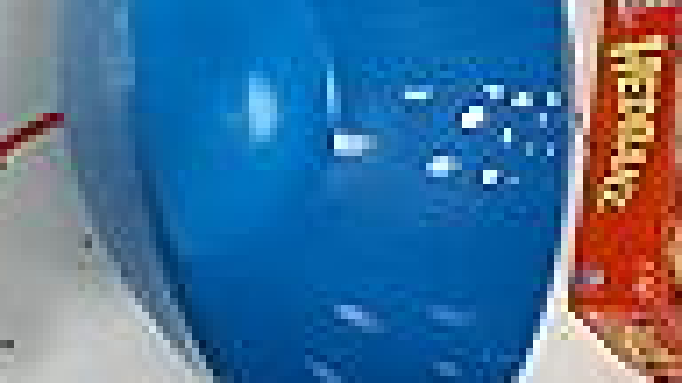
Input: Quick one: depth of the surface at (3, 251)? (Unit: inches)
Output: approximately 5.1in
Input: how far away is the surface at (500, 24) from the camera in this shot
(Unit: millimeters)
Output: approximately 191mm
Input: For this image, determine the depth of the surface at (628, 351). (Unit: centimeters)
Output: approximately 48.4cm
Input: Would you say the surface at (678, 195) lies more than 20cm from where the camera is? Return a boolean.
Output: true
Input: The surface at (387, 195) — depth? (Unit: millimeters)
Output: approximately 200mm
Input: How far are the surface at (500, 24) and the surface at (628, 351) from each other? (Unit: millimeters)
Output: approximately 376mm
